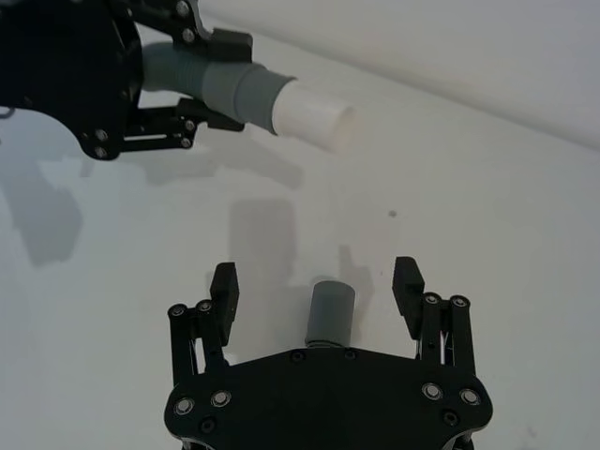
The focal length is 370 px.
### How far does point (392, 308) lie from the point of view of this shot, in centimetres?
It's about 26.9cm away.

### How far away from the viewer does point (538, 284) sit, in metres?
0.274m or so.

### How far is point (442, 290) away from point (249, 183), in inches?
Estimated: 7.0in.

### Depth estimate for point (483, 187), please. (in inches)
It's about 12.4in away.

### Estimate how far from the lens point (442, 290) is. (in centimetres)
It's 27.5cm away.

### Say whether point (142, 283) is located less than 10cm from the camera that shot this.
no

